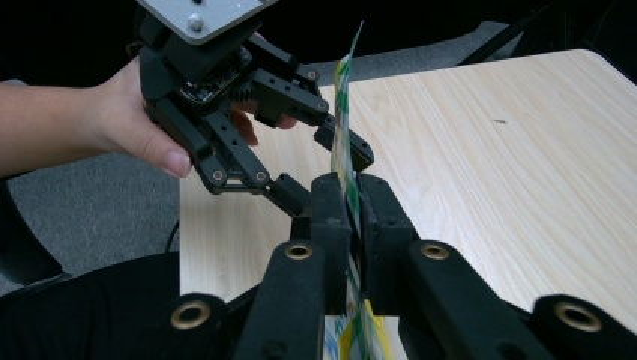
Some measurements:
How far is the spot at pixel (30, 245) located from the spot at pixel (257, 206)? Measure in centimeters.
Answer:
about 30.9 cm
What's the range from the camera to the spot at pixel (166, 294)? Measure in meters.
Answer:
about 0.352 m
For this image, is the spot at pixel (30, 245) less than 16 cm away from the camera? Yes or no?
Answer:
no
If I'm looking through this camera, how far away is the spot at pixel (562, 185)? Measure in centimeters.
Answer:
about 34.4 cm
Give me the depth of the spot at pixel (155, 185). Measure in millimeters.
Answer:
about 1064 mm
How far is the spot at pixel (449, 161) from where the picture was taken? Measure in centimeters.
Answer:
about 36.1 cm
